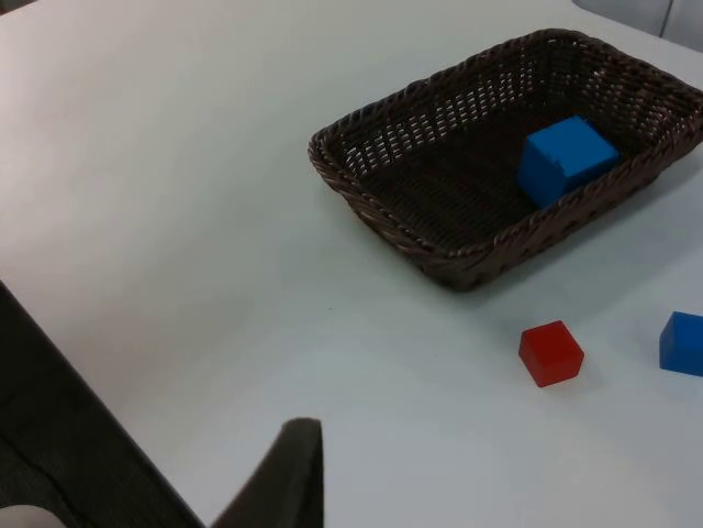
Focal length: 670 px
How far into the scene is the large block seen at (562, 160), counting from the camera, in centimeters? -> 50.2 cm
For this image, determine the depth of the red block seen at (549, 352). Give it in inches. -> 17.2 in
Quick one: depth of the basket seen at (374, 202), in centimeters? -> 48.3 cm
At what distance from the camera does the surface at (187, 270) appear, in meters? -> 0.538 m
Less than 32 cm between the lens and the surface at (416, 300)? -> no
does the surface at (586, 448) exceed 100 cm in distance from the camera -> no
